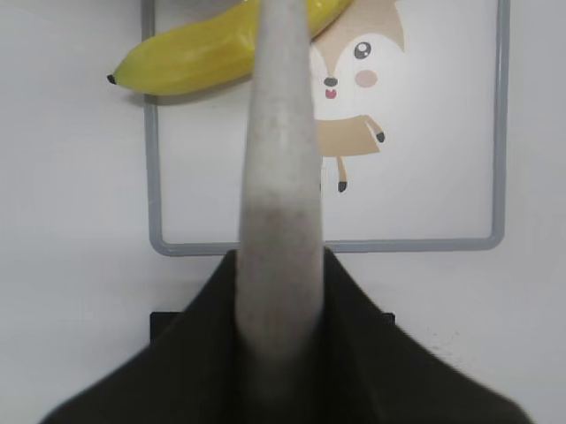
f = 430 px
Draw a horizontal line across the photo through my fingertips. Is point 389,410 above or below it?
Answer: Below.
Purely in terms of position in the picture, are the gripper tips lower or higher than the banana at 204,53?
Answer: Lower.
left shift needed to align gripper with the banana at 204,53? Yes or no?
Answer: Yes.
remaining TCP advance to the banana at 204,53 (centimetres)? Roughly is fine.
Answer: 15
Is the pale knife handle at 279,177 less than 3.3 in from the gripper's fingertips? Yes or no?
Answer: Yes.
